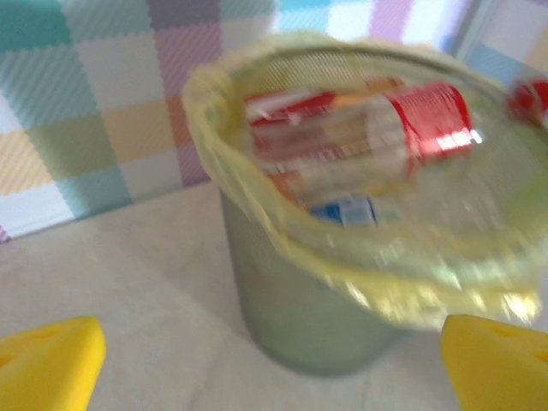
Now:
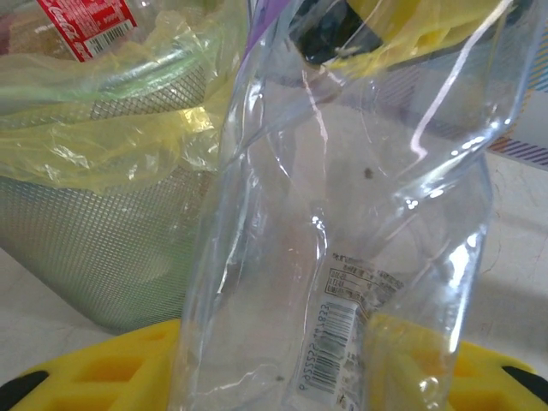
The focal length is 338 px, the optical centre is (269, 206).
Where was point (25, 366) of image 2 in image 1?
[192, 351]
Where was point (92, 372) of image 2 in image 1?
on the gripper
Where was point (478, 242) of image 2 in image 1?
out of view
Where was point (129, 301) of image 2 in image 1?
[314, 355]
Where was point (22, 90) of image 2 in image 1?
[430, 266]
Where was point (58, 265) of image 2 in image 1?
[289, 320]
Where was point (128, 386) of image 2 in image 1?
on the gripper
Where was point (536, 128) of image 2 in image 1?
out of view
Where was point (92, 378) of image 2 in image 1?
on the gripper
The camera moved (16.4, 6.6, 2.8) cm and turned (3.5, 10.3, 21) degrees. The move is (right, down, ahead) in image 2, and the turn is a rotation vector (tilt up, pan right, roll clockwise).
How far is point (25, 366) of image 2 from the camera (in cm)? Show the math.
In image 1: (192, 351)
Lens distortion: small
With the camera's turn undone = (192, 351) rotated by (-3.5, -10.3, -21) degrees = (190, 414)
Parallax in x = 190 − 25 = 165 px
Pixels from centre = 190 − 269 = -79 px
Depth = (focal length × move right − pixels from centre × move ahead) ÷ parallax = (338 × 16.4 − (-79) × 2.8) ÷ 165 = (5543.2 − (-221.2)) ÷ 165 = 5764.4 ÷ 165 = 34.9 cm
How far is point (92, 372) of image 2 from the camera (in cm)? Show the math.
In image 1: it moves with the camera, so can't triangulate
Depth by eye ≈ 6.9 cm
